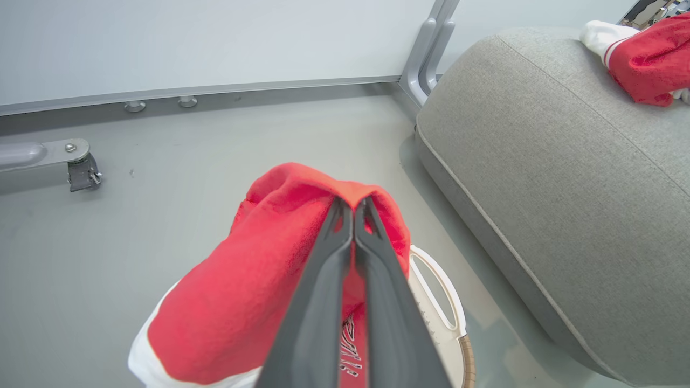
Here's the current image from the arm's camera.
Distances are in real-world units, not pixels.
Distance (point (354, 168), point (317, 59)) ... 26.3 cm
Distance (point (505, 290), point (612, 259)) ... 23.1 cm
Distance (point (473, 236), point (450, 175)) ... 16.5 cm
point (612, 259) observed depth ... 30.9 cm
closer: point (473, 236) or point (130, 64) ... point (130, 64)
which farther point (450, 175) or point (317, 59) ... point (317, 59)
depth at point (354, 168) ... 59.8 cm
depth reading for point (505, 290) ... 50.8 cm
